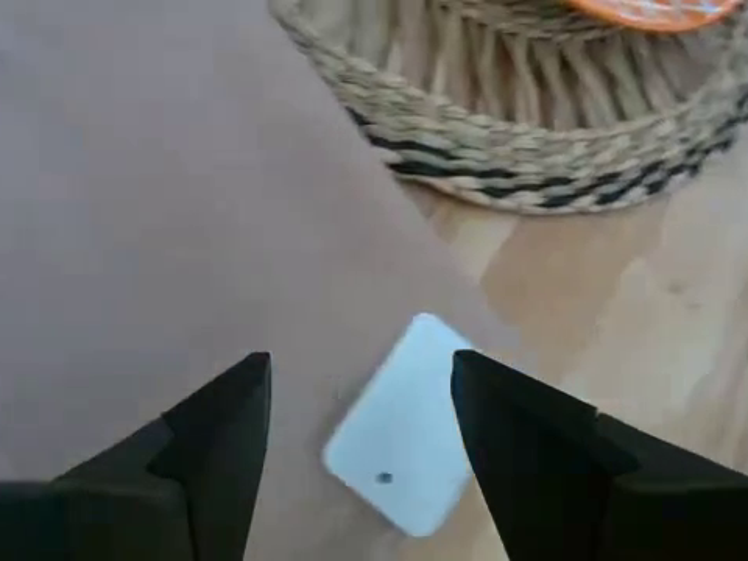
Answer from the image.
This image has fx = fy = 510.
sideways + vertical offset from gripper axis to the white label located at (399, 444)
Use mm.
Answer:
It's 13 millimetres to the right and 35 millimetres down in the gripper's frame.
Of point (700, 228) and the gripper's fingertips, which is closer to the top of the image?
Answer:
Point (700, 228) is closer to the top edge than the gripper's fingertips.
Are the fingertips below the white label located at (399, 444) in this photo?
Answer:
No.
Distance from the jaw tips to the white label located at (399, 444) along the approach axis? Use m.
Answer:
0.021 metres forward.
